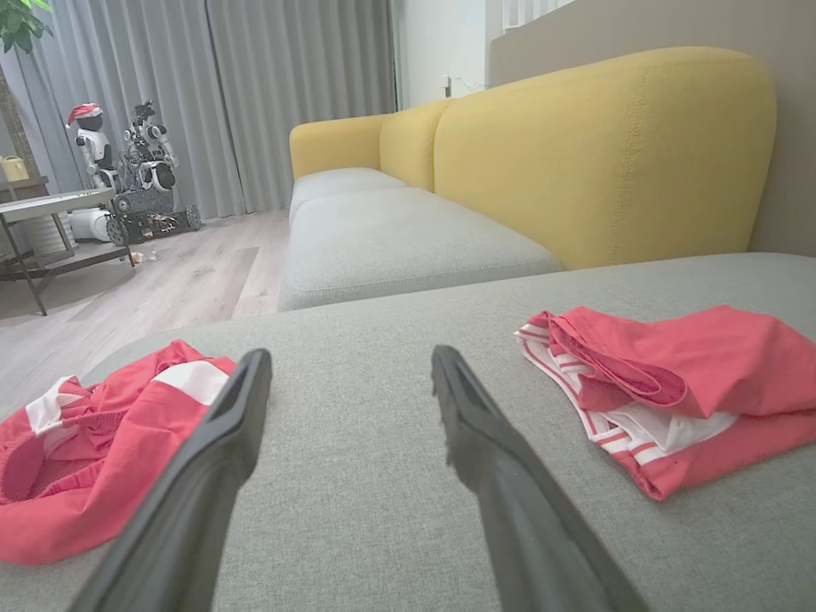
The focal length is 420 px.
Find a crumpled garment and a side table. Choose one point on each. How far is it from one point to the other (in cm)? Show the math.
Crumpled garment: pixel (85, 451), depth: about 33.8 cm
Side table: pixel (18, 208), depth: about 171.0 cm
Gap across the image: about 131.9 cm
Depth gap = 171.0 - 33.8 = 137.2 cm
Straight-line distance = sqrt(gap across the image^2 + depth gap^2) = sqrt(131.9^2 + 137.2^2) = 190.3 cm
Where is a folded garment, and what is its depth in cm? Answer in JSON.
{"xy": [697, 392], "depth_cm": 26.4}
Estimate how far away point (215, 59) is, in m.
3.291
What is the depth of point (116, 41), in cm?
315.7
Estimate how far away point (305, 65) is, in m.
3.368
